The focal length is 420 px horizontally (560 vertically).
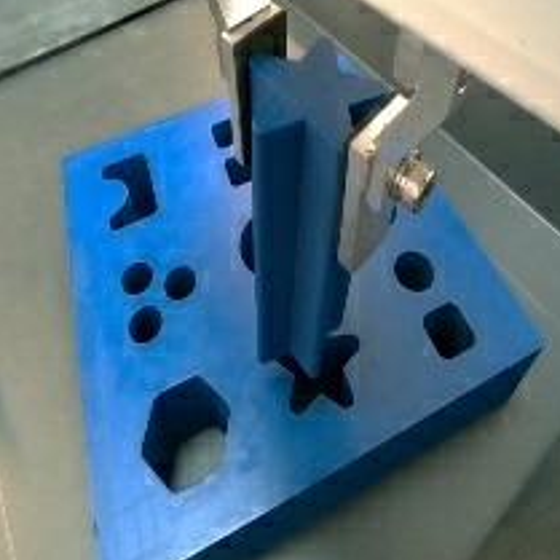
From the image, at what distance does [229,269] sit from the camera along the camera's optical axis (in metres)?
0.246

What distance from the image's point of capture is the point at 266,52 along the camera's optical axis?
131mm

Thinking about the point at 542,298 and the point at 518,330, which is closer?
the point at 518,330

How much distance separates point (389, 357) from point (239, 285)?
8.8 centimetres

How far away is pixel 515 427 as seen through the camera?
245 mm

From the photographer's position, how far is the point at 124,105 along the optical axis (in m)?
0.410

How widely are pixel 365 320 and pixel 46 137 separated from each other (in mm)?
335

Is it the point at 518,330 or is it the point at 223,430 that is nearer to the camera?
the point at 518,330

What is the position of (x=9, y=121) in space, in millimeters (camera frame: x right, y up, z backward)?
(-265, 116, -408)

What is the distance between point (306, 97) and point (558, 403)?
23.0cm

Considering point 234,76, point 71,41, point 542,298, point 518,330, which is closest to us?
point 234,76

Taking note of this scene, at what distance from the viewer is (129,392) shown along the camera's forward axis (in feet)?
0.698

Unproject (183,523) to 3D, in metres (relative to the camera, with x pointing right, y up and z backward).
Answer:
(-0.042, -0.080, -0.184)

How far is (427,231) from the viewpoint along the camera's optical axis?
253 millimetres

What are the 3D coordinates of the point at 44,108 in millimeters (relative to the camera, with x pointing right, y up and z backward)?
(-235, 128, -415)

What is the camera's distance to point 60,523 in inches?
9.21

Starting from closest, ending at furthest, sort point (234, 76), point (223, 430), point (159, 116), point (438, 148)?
1. point (234, 76)
2. point (223, 430)
3. point (438, 148)
4. point (159, 116)

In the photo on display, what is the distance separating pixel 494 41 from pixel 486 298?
18.1 centimetres

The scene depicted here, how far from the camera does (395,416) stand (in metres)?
0.201

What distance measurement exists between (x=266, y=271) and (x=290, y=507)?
0.091m

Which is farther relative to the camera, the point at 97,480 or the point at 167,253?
the point at 167,253

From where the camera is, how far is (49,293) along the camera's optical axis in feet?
1.013
